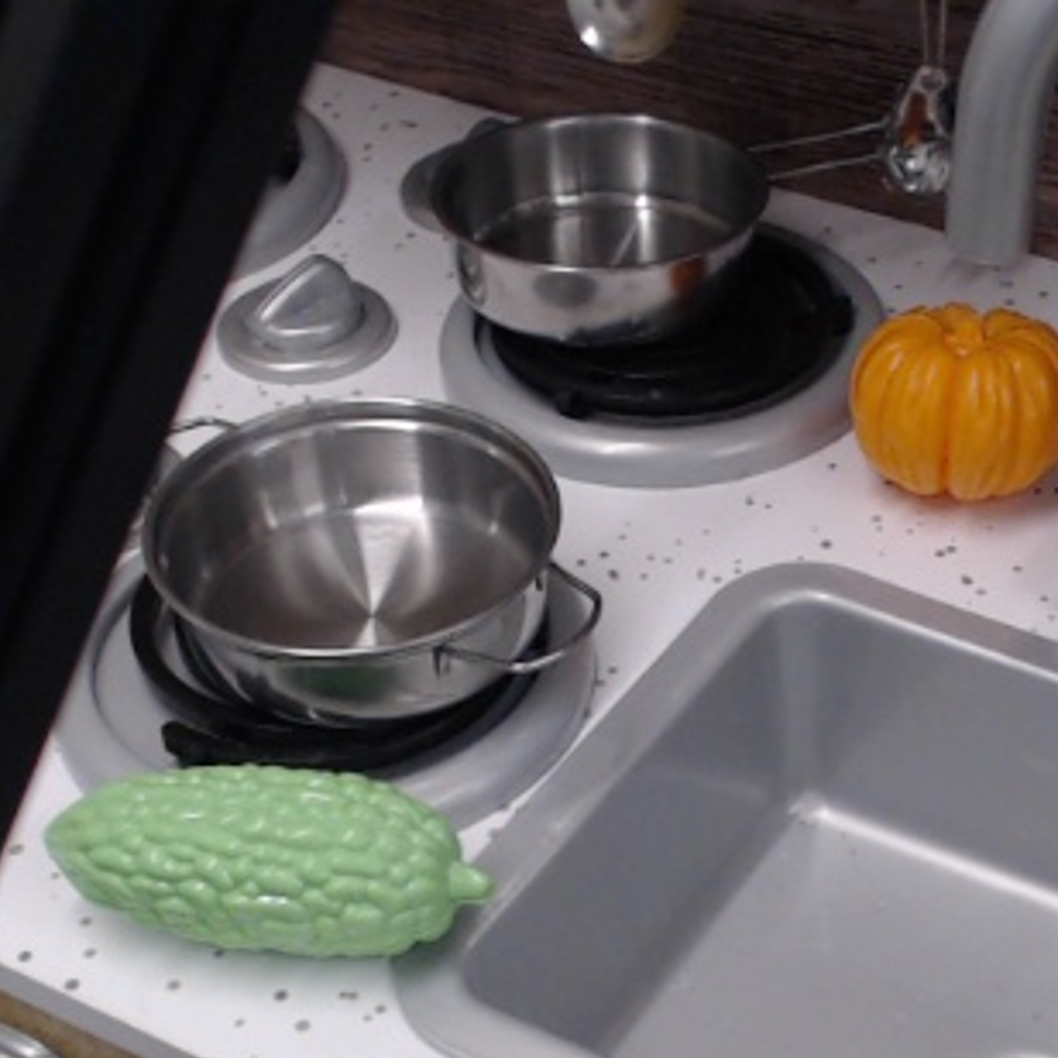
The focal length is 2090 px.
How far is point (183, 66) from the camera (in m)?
0.149
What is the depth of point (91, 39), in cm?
14.3
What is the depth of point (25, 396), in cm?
15.4
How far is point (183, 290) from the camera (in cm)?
15.8
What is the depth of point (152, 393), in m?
0.161
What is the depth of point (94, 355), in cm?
15.6
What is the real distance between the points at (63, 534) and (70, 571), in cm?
0.4
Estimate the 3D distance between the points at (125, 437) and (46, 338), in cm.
1.1
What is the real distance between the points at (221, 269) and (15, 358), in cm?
1.7
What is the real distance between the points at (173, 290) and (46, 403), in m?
0.013
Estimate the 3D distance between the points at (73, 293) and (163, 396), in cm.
1.2
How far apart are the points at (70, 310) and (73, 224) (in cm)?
0.6
